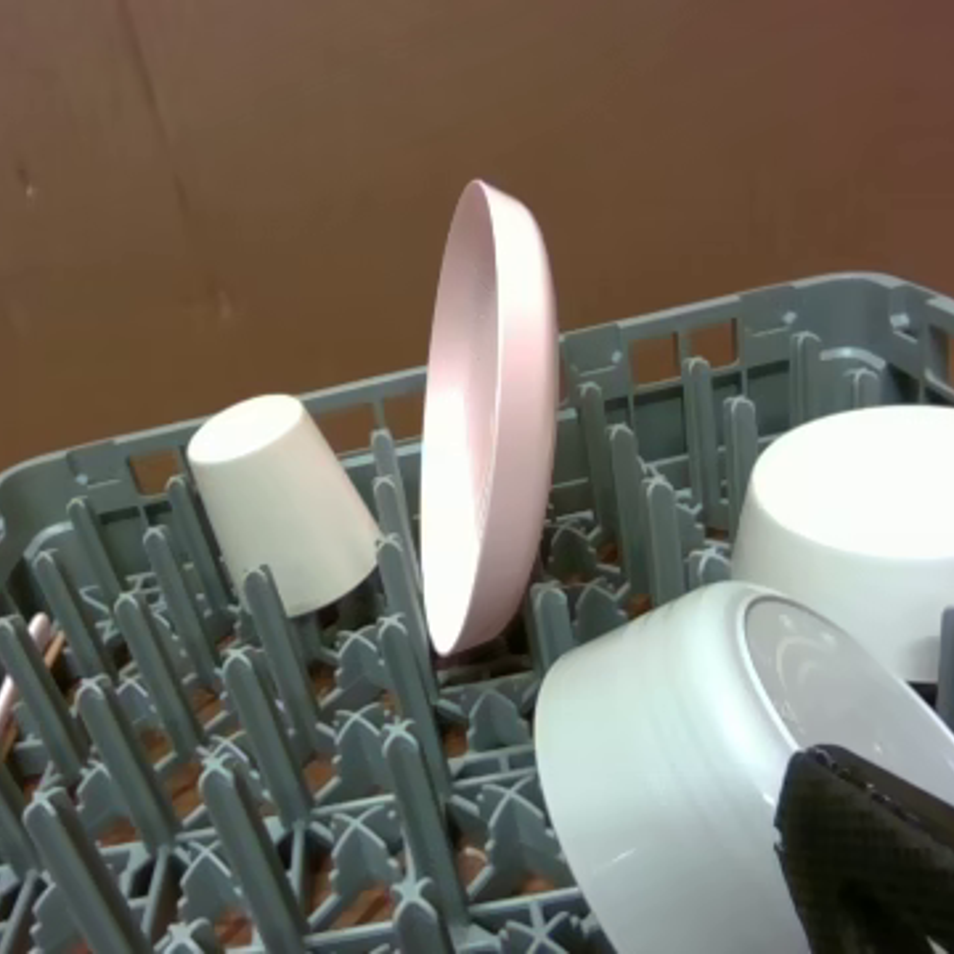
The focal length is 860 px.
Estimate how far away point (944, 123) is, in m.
0.528
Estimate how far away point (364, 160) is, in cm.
55.1
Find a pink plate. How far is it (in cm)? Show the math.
Position in the image: (470, 597)
Endpoints: (469, 645), (510, 196)
Apparent size = √((510 - 469)² + (645 - 196)²) = 451 px
Actual size ≈ 15.5 cm
Depth = focal length · actual size / apparent size = 860 · 15.5 / 451 = 29.6 cm
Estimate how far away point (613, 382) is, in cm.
46.9
